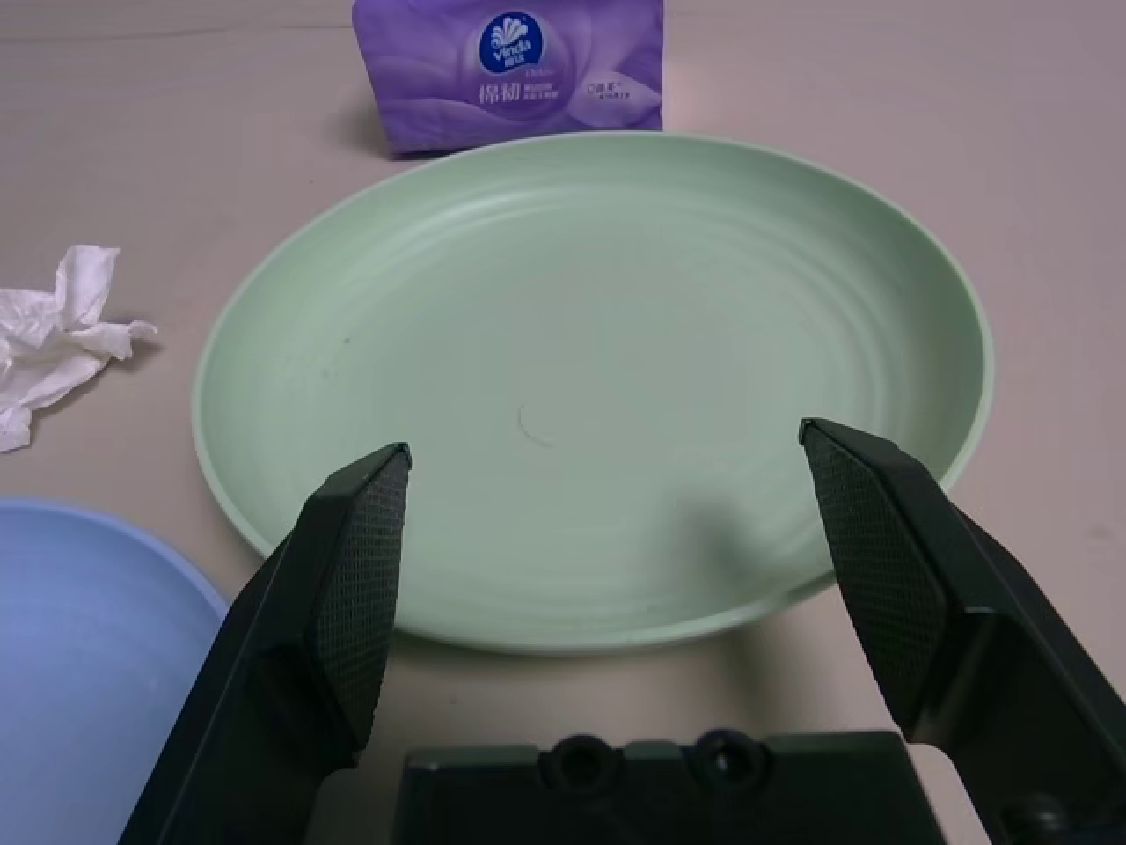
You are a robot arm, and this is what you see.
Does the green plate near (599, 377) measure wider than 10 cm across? Yes
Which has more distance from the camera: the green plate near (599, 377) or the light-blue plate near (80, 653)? The green plate
